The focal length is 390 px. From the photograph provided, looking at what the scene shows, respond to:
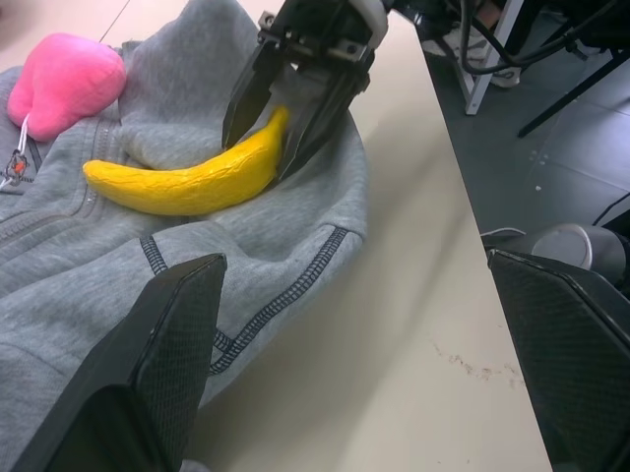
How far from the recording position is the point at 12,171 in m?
0.244

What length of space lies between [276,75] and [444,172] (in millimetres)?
153

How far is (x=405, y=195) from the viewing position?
29.1cm

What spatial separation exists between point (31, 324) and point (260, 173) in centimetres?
12.7

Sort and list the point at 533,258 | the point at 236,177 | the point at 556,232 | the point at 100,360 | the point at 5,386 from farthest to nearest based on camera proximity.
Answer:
the point at 556,232
the point at 236,177
the point at 5,386
the point at 533,258
the point at 100,360

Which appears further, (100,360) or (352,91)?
(352,91)

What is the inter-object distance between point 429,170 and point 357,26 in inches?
5.37

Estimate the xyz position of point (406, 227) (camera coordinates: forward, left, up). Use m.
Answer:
(0.272, -0.064, 0.007)

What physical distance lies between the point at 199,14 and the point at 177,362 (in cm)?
25.0

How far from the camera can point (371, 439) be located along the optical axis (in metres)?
0.191

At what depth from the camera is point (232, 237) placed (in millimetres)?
202

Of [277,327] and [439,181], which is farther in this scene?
[439,181]

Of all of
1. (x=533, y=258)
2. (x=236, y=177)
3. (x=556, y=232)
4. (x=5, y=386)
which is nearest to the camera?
(x=533, y=258)

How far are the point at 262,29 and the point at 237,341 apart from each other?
0.583 feet

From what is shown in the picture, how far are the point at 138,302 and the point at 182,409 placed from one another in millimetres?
21

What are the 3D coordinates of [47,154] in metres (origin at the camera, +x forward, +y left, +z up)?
(0.251, 0.175, 0.054)

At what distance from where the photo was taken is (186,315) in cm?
7.3

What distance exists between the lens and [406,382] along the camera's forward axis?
21.0 centimetres

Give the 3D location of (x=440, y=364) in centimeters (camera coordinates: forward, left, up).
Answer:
(21.8, -7.1, -7.2)

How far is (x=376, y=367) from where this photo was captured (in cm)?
21.4

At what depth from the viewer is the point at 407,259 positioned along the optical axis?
25.7cm

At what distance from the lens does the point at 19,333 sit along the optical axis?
13.3 cm
